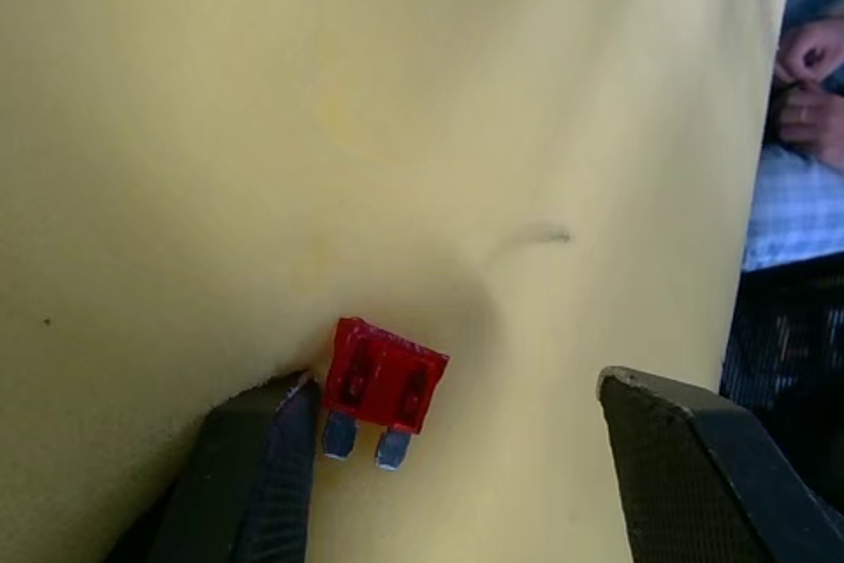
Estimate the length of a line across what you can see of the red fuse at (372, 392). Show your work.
Physical size: about 1.8 cm
Opposite edges: (347, 456), (395, 335)
Size in the image = sqrt((395 - 347)^2 + (456 - 335)^2) = 130 px
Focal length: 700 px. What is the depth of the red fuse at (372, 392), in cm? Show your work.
Depth = focal length * physical size / size in the image = 700 * 1.8 / 130 = 9.7 cm
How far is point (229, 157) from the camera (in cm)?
8.4
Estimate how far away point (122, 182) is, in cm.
7.5
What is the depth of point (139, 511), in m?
0.076
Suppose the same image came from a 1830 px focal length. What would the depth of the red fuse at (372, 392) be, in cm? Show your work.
Depth = focal length * physical size / size in the image = 1830 * 1.8 / 130 = 25.3 cm
